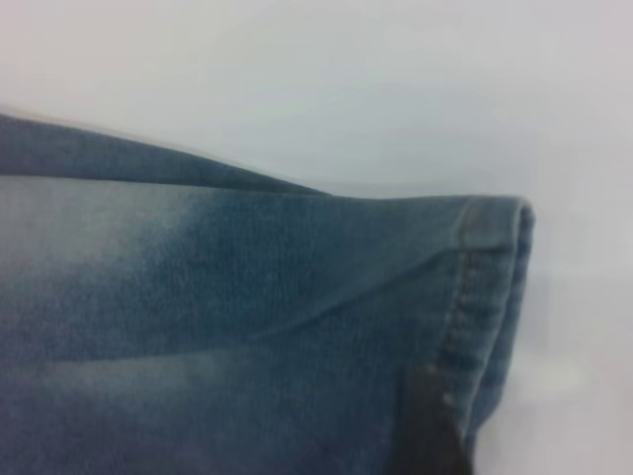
Which sits closer to the camera, the surface at (211, 97) or the surface at (572, 289), in this frame?
Answer: surface at (572, 289)
How far into the scene is the surface at (259, 29), counting from the camera in inches? Number only.
Answer: 11
Tell me the distance between the camera and the surface at (528, 101). Report lengths in inches. Number only.
Answer: 10
Where along the depth axis is the surface at (611, 70), counting from the camera in inches? Number only.
Answer: 10
Where along the depth axis is the surface at (36, 190), counting from the camera in inches? Number only.
Answer: 11
How far is it from the surface at (528, 101) over to the surface at (572, 289) in inches? Number only.
Answer: 3
